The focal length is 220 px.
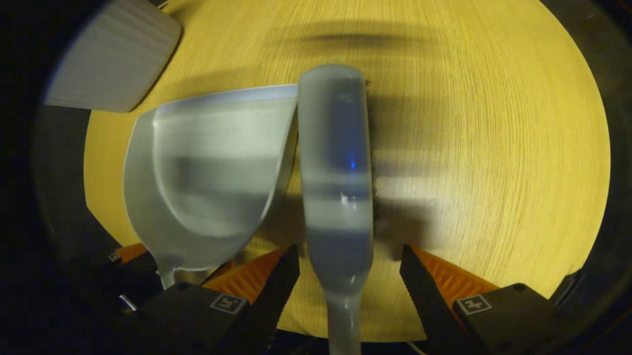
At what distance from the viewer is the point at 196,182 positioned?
0.186 m

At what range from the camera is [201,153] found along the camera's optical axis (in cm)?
18.2

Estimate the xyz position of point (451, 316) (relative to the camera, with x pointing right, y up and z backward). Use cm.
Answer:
(5.2, -6.6, -5.5)

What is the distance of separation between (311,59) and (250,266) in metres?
0.181

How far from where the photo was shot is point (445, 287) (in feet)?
0.254

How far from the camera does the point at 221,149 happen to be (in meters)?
0.176

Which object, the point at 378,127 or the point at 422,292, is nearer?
the point at 422,292

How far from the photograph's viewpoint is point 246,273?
0.105 meters

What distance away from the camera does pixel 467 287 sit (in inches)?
2.80

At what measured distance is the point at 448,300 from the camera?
66 millimetres

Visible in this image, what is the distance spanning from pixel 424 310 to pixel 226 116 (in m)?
0.218

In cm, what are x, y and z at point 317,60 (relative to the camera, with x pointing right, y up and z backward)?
(-0.2, 11.1, -15.4)

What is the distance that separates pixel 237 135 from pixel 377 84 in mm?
126

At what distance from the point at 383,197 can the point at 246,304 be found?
0.121 meters

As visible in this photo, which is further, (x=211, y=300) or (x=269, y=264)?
(x=269, y=264)

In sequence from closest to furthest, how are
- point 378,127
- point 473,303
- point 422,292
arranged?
1. point 473,303
2. point 422,292
3. point 378,127

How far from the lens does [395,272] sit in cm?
15.2
